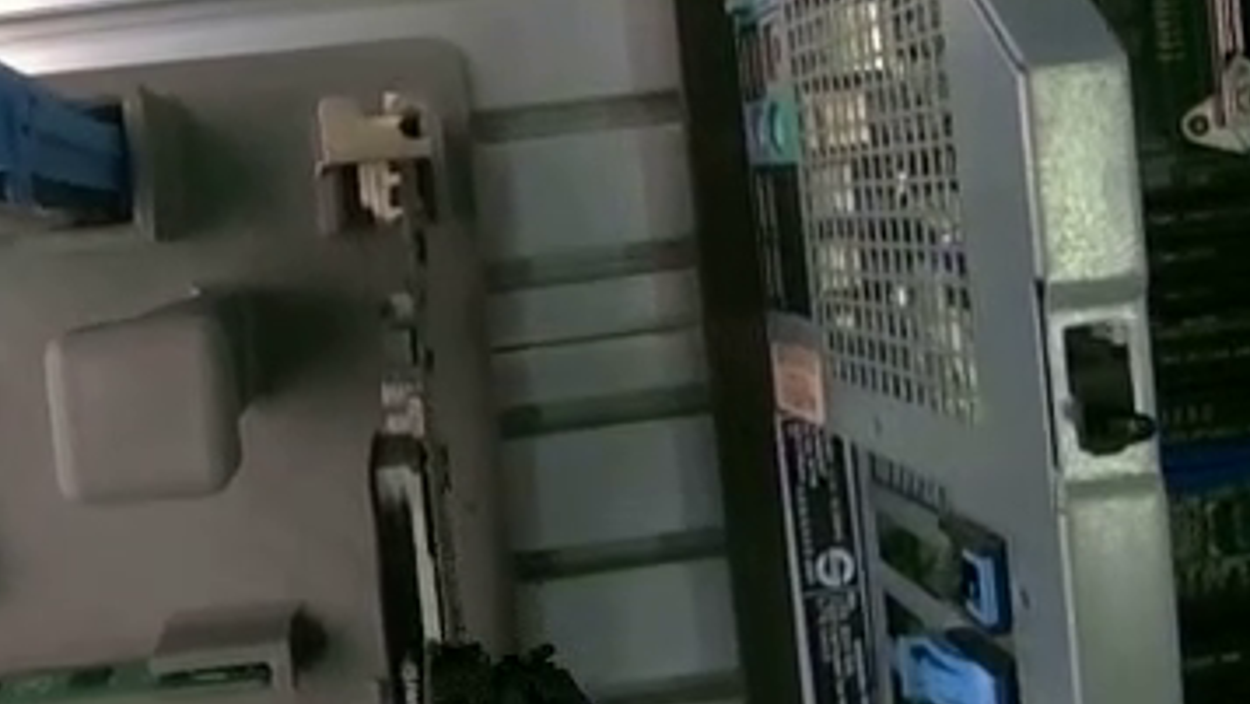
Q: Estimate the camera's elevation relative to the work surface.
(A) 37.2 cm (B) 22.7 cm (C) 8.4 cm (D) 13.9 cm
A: (A) 37.2 cm
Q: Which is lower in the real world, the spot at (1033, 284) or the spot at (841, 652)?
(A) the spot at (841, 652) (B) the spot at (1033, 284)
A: (A) the spot at (841, 652)
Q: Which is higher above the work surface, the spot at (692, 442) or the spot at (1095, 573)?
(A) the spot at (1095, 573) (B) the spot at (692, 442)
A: (A) the spot at (1095, 573)
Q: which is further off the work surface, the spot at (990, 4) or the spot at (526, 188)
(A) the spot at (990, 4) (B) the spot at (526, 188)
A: (A) the spot at (990, 4)
